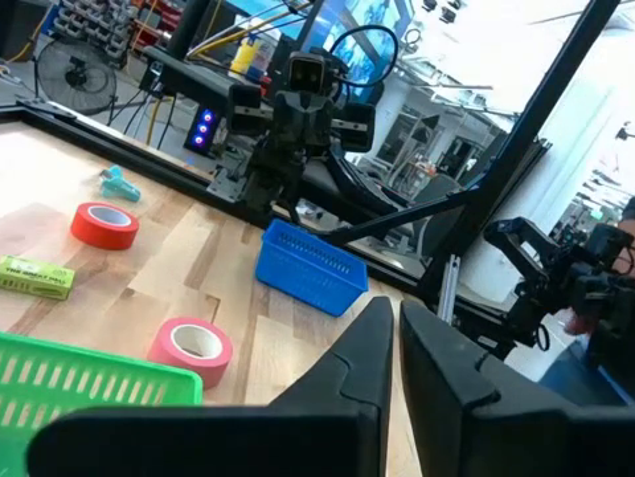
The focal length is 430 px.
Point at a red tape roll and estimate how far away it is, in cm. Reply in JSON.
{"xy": [105, 225], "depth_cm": 47.7}
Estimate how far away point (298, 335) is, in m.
0.528
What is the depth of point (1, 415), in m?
0.247
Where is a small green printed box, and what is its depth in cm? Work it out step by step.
Location: (40, 278)
Edge pixels: (28, 294), (35, 261)
Size in pixels = sqrt((35 - 28)^2 + (294 - 261)^2) = 34 px
True size ≈ 2.9 cm
Depth = focal length * true size / size in pixels = 430 * 2.9 / 34 = 36.7 cm
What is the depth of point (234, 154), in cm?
76.9
